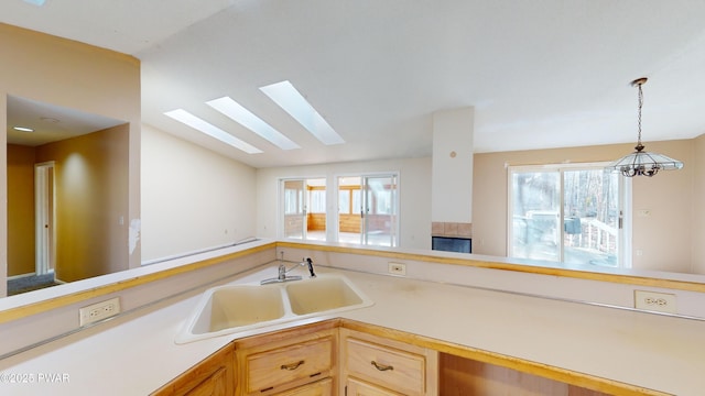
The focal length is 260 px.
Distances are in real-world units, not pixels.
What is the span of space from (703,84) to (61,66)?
6.00 meters

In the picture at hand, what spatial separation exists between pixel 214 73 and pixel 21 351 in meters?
2.65

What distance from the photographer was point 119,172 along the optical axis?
3.08 metres

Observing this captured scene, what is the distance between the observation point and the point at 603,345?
0.91 metres

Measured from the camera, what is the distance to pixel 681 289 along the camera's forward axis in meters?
1.11

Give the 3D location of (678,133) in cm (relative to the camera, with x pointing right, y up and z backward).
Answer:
(467, 93, -368)

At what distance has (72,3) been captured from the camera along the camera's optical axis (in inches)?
70.1

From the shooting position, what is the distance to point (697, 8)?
5.25ft

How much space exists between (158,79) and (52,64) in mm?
847

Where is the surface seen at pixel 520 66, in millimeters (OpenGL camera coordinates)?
(1481, 1161, -2262)

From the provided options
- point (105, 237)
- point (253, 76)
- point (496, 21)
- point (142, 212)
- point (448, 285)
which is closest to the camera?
point (448, 285)

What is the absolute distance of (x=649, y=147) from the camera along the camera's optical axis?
13.3 ft

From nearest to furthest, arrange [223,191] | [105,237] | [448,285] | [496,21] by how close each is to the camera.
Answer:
[448,285]
[496,21]
[105,237]
[223,191]

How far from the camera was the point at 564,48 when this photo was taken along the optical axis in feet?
6.59

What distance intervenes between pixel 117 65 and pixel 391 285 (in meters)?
3.52

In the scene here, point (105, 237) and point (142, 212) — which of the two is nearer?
point (105, 237)

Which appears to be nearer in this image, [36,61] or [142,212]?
[36,61]

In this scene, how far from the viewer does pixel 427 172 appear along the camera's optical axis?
5359mm

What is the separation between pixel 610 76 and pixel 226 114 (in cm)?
456

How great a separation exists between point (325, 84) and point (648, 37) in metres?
2.62

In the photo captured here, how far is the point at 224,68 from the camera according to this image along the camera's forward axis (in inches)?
104

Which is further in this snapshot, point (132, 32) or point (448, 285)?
point (132, 32)

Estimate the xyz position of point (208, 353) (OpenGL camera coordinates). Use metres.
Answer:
(-0.48, -0.52, -0.86)
